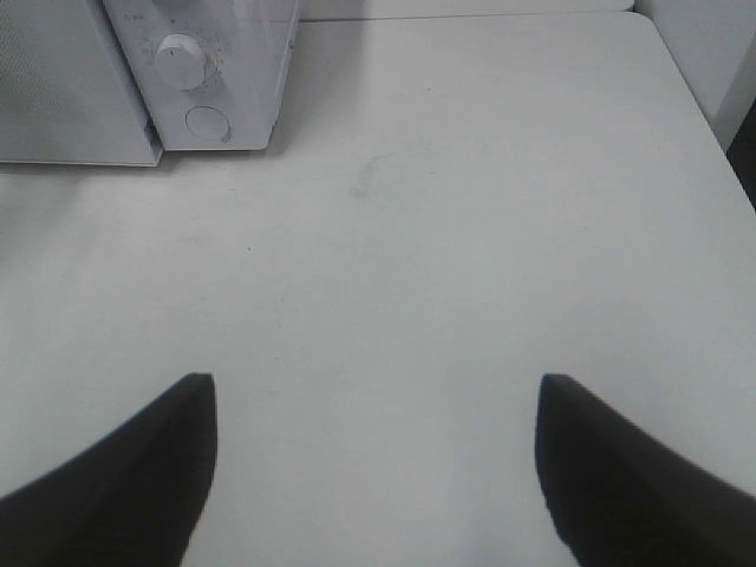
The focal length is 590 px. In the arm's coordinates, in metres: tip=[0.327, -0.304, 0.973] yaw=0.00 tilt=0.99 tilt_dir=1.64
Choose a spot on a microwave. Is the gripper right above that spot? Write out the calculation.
Microwave: at (223, 70)
Where the gripper would land: below the image
Error right in the image ≈ -0.128 m
Error up in the image ≈ 0.342 m
Image right, in the arm's axes = (cos(yaw), sin(yaw)) = (cos(0.00), sin(0.00)) = (1.000, 0.000)
Image up, in the arm's axes = (-sin(yaw), cos(yaw)) = (0.000, 1.000)
Move = error right * image right + error up * image up = -0.128 * (1.000, 0.000) + 0.342 * (0.000, 1.000) = (-0.128, 0.342) m
Goal = tip + move = (0.327, -0.304) + (-0.128, 0.342) = (0.199, 0.038) m
Distance to move = sqrt((-0.128)^2 + 0.342^2) = 0.365 m
Lined up (within 0.02 m)? 0.365 >= 0.02, so no
